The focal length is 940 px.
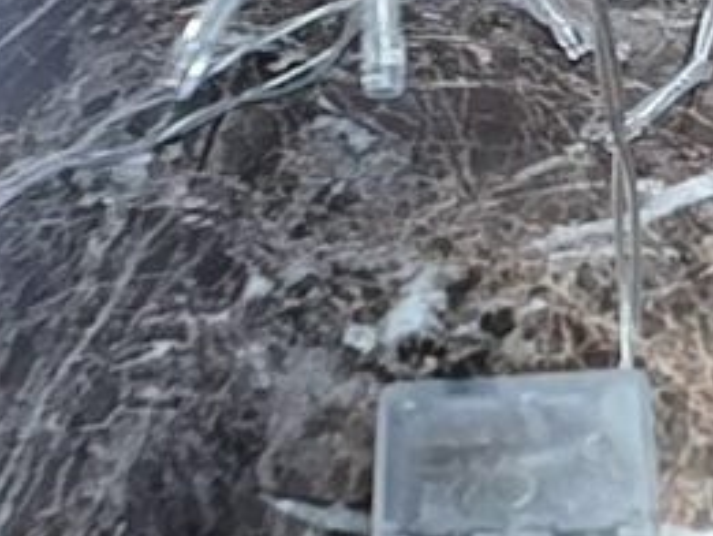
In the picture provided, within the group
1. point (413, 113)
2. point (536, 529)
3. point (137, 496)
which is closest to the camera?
point (536, 529)

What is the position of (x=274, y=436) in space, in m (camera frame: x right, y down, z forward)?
(-0.013, 0.027, 0.150)

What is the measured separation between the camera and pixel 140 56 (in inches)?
8.92

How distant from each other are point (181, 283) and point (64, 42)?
0.343 feet

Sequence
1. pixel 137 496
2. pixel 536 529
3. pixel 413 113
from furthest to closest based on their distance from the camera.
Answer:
pixel 413 113 > pixel 137 496 > pixel 536 529

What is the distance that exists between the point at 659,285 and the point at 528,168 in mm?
35

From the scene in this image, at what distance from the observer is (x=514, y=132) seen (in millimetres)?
171

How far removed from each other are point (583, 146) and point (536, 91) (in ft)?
0.058

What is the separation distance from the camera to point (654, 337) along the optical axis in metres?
0.138

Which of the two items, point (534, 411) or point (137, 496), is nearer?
point (534, 411)

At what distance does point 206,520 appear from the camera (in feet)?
0.476

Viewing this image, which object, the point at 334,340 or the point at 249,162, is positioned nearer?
the point at 334,340

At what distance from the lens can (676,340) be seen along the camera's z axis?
0.448 feet

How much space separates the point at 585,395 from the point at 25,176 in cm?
15.1

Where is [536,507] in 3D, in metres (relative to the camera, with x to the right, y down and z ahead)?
(0.021, 0.028, 0.105)

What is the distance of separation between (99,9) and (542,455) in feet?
0.628

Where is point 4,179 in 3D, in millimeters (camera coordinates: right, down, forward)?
(-85, -23, 217)

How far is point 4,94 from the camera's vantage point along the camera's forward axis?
24.0cm

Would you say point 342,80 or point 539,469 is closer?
point 539,469

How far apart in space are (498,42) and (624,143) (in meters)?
0.041

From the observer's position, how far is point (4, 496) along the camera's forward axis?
162mm

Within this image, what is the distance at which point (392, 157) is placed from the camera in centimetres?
17.7

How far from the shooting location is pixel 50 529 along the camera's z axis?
0.154 m
